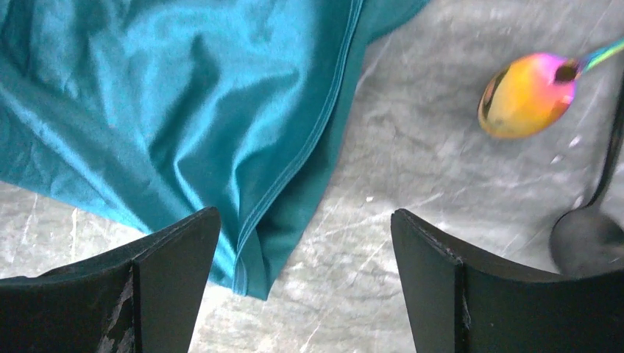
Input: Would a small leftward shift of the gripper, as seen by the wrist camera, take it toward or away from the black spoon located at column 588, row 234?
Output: Away from.
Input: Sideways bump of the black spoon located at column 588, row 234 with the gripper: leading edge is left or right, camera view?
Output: Right.
